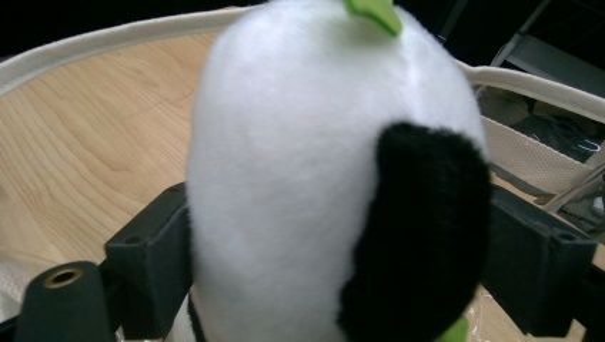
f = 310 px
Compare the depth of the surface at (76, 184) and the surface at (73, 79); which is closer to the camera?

surface at (76, 184)

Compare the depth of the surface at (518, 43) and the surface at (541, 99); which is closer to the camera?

surface at (541, 99)

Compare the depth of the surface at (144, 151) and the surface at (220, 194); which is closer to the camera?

surface at (220, 194)

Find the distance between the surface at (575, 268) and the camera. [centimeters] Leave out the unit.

6.3

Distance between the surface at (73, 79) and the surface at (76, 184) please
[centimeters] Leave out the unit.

15.7

